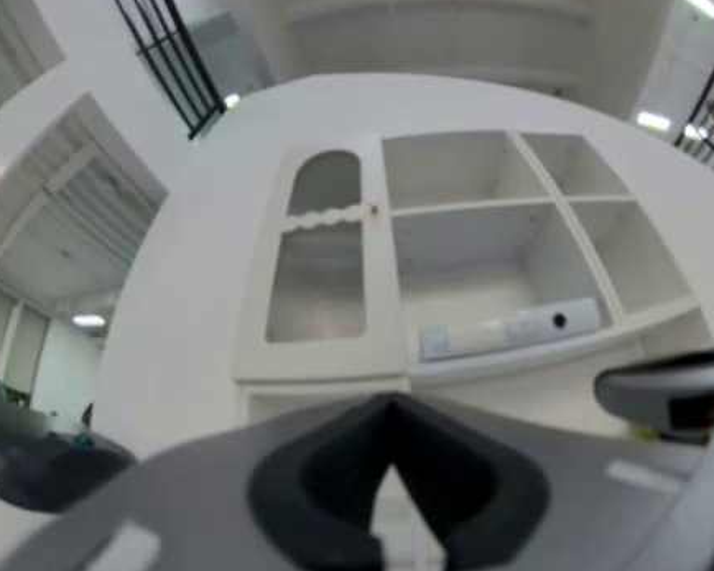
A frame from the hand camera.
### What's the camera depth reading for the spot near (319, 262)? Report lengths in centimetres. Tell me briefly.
About 47.7 cm.

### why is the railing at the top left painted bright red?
it isn't red, the railing at the top left is black.

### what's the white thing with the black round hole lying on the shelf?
it looks like a white binder lying on its side.

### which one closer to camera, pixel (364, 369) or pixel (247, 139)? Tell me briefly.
Going with pixel (364, 369).

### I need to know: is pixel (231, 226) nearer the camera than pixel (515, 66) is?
yes

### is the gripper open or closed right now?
it looks closed

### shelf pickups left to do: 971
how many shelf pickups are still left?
there are 971 shelf pickups left.

